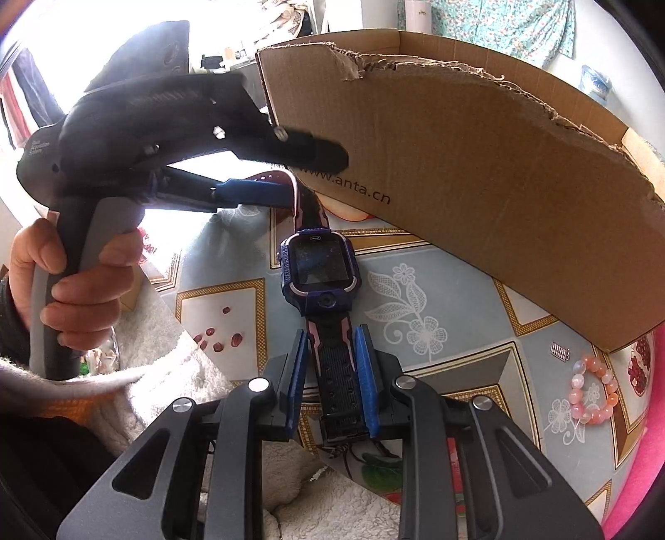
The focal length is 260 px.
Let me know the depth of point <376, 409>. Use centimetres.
I'd say 7.0cm.
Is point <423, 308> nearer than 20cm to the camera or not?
Yes.
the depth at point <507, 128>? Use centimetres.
Close to 6.9cm.
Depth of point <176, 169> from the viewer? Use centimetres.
Somewhere near 13.2cm.
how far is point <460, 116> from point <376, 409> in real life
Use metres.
My estimate is 0.114m.
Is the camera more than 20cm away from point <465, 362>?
No.
